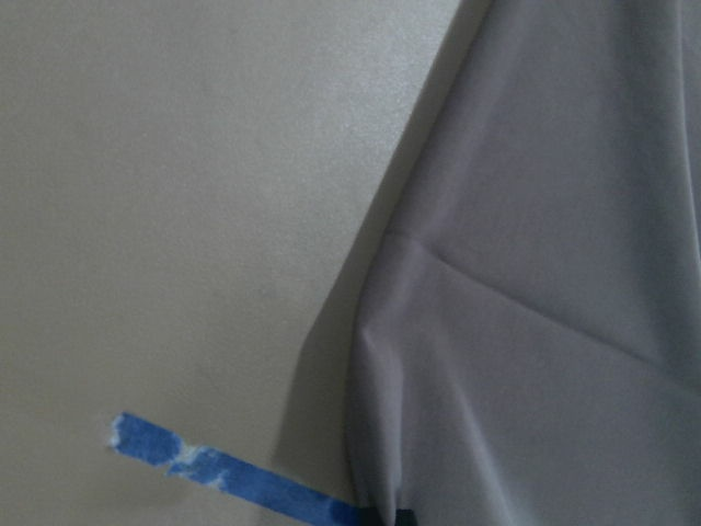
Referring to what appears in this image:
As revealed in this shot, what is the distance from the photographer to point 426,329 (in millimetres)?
186

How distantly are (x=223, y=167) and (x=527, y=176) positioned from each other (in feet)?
0.41

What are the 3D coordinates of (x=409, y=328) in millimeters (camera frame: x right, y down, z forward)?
(21, 22, 182)

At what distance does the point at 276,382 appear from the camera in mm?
159

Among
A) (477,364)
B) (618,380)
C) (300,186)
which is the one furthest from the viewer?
(618,380)

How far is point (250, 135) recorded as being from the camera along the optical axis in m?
0.15

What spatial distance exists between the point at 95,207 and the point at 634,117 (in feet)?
0.76

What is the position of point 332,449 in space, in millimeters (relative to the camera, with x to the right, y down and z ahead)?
(-6, 61, 170)

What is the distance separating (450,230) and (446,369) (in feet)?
0.17

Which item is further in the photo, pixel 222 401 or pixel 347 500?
pixel 347 500

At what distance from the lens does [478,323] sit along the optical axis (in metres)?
0.20

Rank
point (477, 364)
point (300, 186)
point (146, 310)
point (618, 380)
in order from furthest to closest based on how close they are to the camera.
point (618, 380), point (477, 364), point (300, 186), point (146, 310)

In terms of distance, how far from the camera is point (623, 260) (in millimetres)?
239

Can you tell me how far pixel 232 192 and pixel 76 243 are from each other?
4.4 cm

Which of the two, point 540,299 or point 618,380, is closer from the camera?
point 540,299

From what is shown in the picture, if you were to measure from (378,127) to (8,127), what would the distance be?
107 millimetres

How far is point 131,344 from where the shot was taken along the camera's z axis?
0.457ft

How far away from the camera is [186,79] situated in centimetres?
14.4

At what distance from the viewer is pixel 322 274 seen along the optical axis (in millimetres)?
166

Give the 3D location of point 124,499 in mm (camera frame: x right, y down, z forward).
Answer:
(-62, 64, 140)

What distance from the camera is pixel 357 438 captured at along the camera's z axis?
6.75 inches

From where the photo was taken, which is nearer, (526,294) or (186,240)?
(186,240)

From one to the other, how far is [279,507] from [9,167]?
0.12 m
